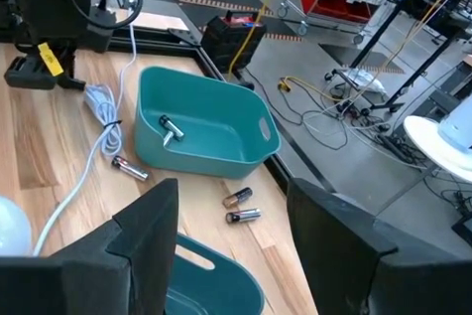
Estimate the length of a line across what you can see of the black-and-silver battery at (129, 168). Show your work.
Physical size ≈ 4.9 cm
Edge pixels: (113, 160), (147, 177)
Size in pixels = sqrt((147 - 113)^2 + (177 - 160)^2) = 38 px
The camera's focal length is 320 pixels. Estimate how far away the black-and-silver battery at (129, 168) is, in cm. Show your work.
Depth = focal length * physical size / size in pixels = 320 * 4.9 / 38 = 41.3 cm
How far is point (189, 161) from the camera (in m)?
0.43
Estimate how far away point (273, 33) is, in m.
3.63
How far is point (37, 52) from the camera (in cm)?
40.8
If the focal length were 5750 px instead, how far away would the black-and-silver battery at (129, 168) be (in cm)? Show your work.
Depth = focal length * physical size / size in pixels = 5750 * 4.9 / 38 = 741.4 cm
